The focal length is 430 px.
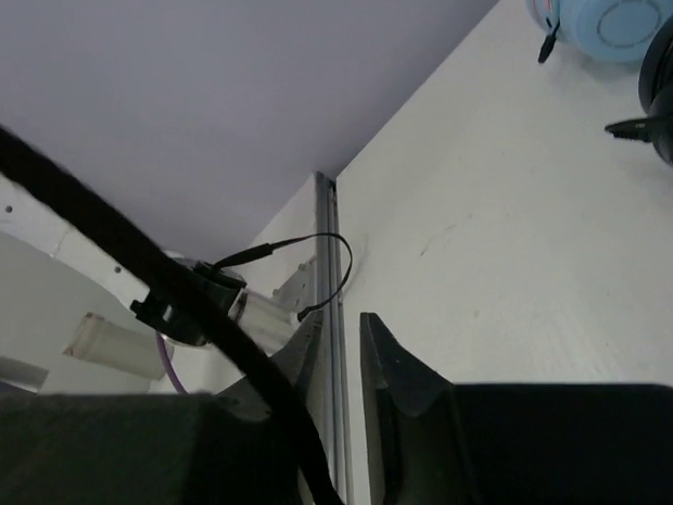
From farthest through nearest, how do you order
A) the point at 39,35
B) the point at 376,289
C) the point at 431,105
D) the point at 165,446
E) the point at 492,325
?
the point at 39,35 > the point at 431,105 > the point at 376,289 > the point at 492,325 > the point at 165,446

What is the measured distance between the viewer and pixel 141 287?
397 millimetres

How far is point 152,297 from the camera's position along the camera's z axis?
1.307ft

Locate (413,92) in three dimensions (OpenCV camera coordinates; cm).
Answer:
(10.7, -22.2, 59.1)

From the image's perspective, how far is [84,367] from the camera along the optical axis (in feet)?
7.074

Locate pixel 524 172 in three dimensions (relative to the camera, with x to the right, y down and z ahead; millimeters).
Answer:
(147, -63, 329)

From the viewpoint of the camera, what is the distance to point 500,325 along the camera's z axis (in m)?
0.284

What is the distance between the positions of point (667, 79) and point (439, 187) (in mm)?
227

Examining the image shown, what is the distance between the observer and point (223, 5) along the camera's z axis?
0.514 m

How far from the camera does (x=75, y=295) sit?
222.0cm

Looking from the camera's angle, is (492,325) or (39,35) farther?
(39,35)

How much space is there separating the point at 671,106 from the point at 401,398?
0.200 metres

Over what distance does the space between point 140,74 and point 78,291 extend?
2029 millimetres

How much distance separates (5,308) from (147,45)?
205.9 centimetres

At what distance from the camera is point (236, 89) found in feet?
1.928

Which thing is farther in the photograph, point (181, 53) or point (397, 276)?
point (181, 53)

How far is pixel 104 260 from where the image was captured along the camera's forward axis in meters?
0.397

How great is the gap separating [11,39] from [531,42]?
61.0 centimetres

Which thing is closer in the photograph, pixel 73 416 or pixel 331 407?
pixel 73 416

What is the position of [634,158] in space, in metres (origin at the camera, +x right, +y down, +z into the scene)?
(0.186, -0.059, 0.259)

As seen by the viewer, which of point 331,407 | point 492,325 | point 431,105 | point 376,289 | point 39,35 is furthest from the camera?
point 39,35

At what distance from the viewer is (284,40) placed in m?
0.543

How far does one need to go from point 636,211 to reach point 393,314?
0.665ft
